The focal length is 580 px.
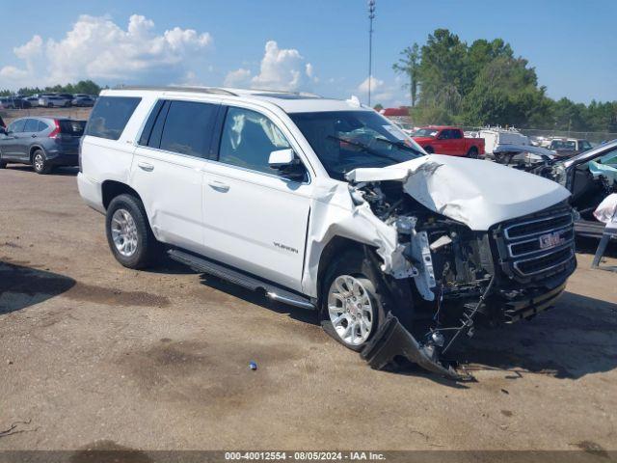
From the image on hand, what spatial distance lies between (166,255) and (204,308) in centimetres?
133

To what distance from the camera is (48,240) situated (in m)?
8.23

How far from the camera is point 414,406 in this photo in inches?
160

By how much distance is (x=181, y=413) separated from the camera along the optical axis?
154 inches

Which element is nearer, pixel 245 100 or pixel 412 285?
pixel 412 285

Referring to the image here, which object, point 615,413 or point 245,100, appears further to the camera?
point 245,100

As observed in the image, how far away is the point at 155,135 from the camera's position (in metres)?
6.39

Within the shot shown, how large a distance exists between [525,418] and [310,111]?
126 inches

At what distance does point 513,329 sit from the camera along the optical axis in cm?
558

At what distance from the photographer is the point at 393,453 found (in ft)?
11.6

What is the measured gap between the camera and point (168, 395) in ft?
13.5

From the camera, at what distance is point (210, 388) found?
13.9 ft

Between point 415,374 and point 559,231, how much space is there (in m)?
1.71

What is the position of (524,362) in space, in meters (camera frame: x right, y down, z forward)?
(1.82, 1.10, 4.88)

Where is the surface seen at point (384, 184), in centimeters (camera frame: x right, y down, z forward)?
(63, -39, 482)

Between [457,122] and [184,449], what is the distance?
70317 millimetres

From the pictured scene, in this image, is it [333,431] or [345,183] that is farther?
[345,183]

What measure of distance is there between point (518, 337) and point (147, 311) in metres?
3.56

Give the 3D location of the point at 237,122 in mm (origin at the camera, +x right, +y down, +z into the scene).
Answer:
(-683, -1046, 5598)

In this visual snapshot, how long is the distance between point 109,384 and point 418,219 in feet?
8.73

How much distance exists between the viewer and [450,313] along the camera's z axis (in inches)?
178

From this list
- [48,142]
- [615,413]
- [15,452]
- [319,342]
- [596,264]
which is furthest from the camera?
[48,142]

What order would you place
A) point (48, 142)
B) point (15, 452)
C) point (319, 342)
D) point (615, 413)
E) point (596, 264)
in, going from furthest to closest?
point (48, 142) → point (596, 264) → point (319, 342) → point (615, 413) → point (15, 452)
